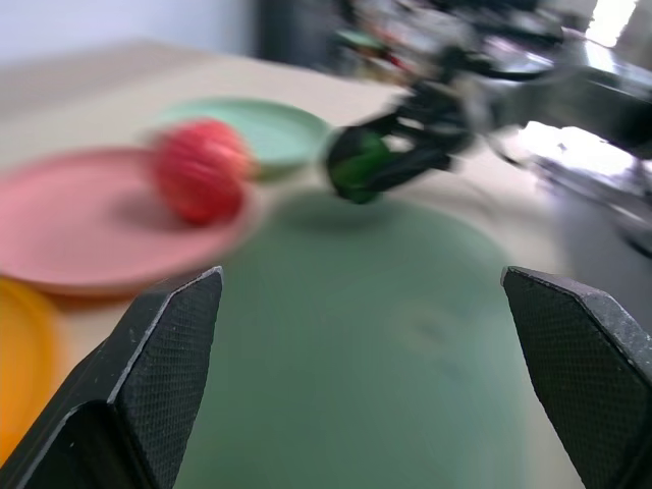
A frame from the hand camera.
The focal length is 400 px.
Between point column 568, row 340 and point column 503, row 233, the one lying at greater depth is point column 503, row 233.
The distance between the lens and point column 5, row 255 is 25.1 cm.
Seen from the camera, of point column 194, row 406 and point column 245, row 193 the further one is point column 245, row 193.
Out of point column 33, row 313 and point column 572, row 185, the one further from the camera is point column 572, row 185.
From point column 5, row 255 to point column 245, row 193 it is 16.0 cm.
A straight line from point column 503, row 233 to point column 572, row 185 would be 18.4 cm long.
The segment joining point column 33, row 313 and point column 194, row 406 has a length of 17.6 cm.
